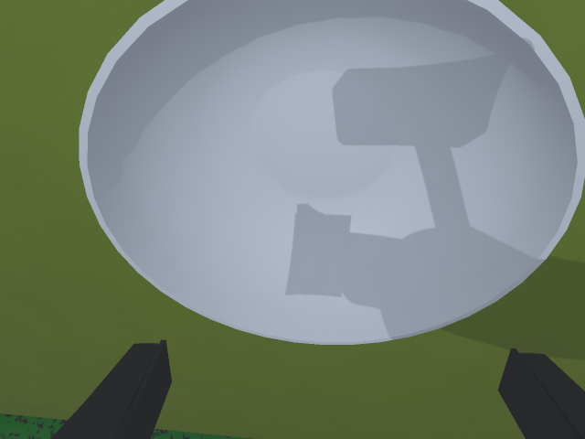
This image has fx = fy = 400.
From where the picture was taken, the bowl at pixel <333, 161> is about 21.7 centimetres away.
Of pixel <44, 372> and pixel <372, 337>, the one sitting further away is pixel <44, 372>.
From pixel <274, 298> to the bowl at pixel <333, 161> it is 8.9 centimetres.
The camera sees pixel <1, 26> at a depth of 18.5 centimetres.
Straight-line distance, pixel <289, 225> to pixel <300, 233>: 0.9 centimetres.
